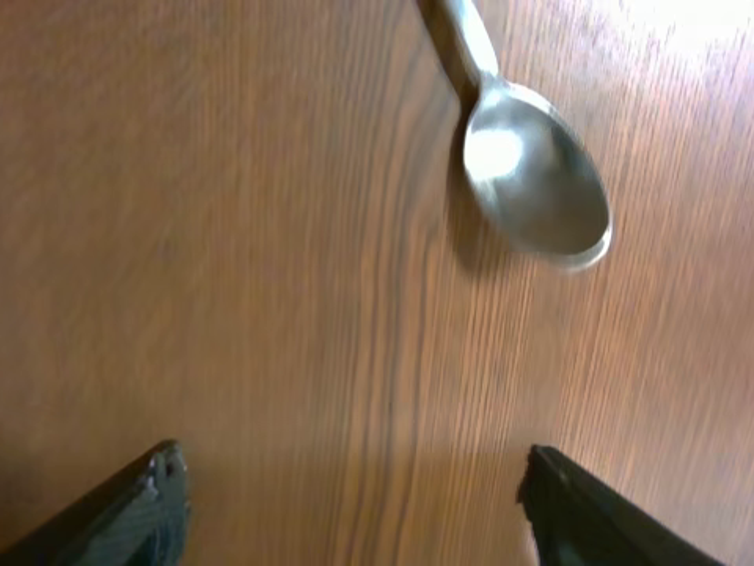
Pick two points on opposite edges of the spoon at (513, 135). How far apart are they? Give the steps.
Physical span ≈ 3.8 cm
Edge pixels: (467, 172), (551, 106)
Span in pixels = √((551 − 467)² + (172 − 106)²) = 107 px
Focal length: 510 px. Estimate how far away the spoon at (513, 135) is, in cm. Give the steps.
Depth = focal length × physical span ÷ span in pixels = 510 × 3.8 ÷ 107 = 18.1 cm
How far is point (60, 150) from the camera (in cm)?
16.1
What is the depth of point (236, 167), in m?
0.172
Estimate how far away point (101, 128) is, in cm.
16.2
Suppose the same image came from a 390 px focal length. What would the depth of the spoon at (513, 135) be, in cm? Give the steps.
Depth = focal length × physical span ÷ span in pixels = 390 × 3.8 ÷ 107 = 13.9 cm
